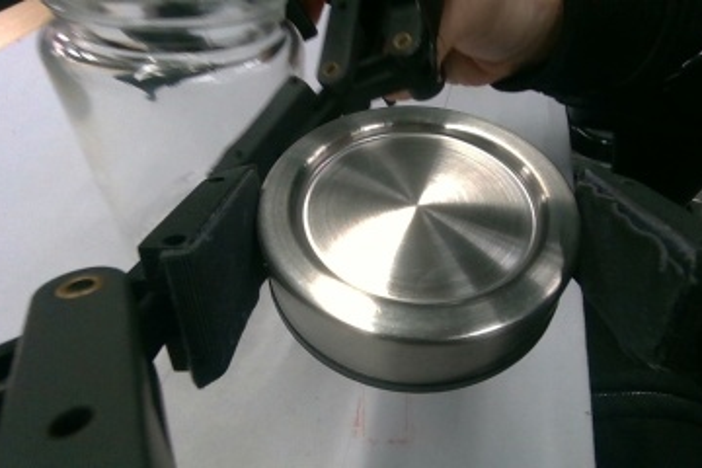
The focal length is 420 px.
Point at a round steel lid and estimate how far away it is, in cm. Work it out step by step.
Pixel: (420, 227)
Edge pixels: (264, 248), (574, 248)
Size in pixels = 574 - 264 = 310 px
Real size ≈ 6.4 cm
Distance = focal length * real size / size in pixels = 420 * 6.4 / 310 = 8.7 cm
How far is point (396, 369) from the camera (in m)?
0.079
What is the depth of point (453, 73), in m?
0.217
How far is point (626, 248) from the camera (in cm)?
8.2
